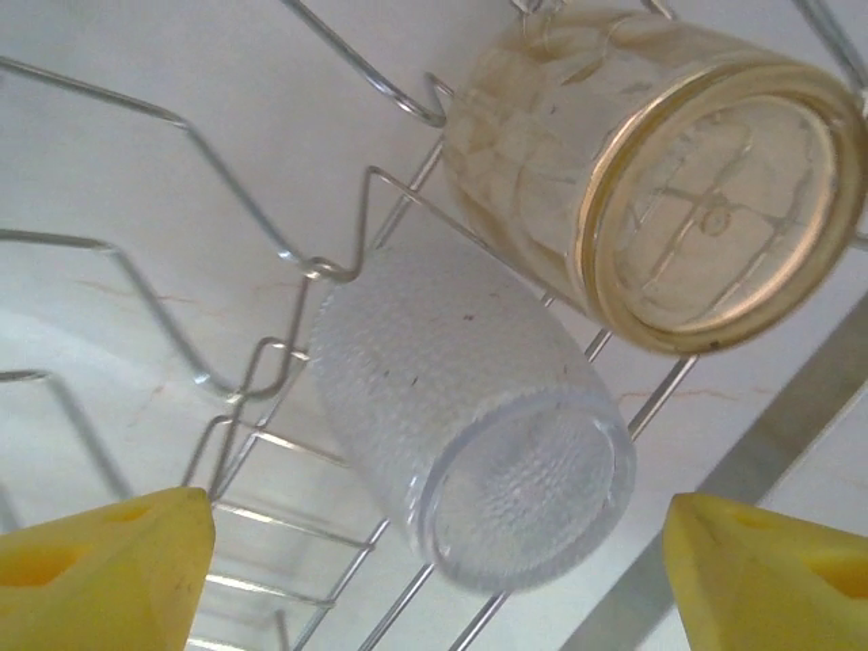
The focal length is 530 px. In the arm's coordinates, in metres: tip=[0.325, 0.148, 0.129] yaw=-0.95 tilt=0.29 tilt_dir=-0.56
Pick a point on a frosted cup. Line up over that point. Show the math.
Frosted cup: at (463, 434)
Going straight down, the gripper lands at: (426, 483)
Gap right in the picture: about 0.007 m
Gap up in the picture: about 0.010 m
Picture right, in the arm's axes = (cos(yaw), sin(yaw)) = (cos(-0.95), sin(-0.95)) = (0.582, -0.813)
Picture up, in the arm's axes = (-sin(yaw), cos(yaw)) = (0.813, 0.582)
Move = gap right * picture right + gap up * picture up = 0.007 * (0.582, -0.813) + 0.010 * (0.813, 0.582) = (0.012, 0.000) m
New position = tip + move = (0.325, 0.148) + (0.012, 0.000) = (0.337, 0.148) m
Length of the move = sqrt(0.012^2 + 0.000^2) = 0.012 m
Lined up already (within 0.02 m)? 0.012 < 0.02, so yes
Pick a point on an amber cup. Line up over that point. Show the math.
Amber cup: at (651, 176)
Going straight down, the gripper lands at: (426, 483)
Gap right in the picture: about 0.040 m
Gap up in the picture: about 0.056 m
Picture right, in the arm's axes = (cos(yaw), sin(yaw)) = (cos(-0.95), sin(-0.95)) = (0.582, -0.813)
Picture up, in the arm's axes = (-sin(yaw), cos(yaw)) = (0.813, 0.582)
Move = gap right * picture right + gap up * picture up = 0.040 * (0.582, -0.813) + 0.056 * (0.813, 0.582) = (0.069, 0.000) m
New position = tip + move = (0.325, 0.148) + (0.069, 0.000) = (0.394, 0.148) m
Length of the move = sqrt(0.069^2 + 0.000^2) = 0.069 m
Lined up already (within 0.02 m)? 0.069 >= 0.02, so no
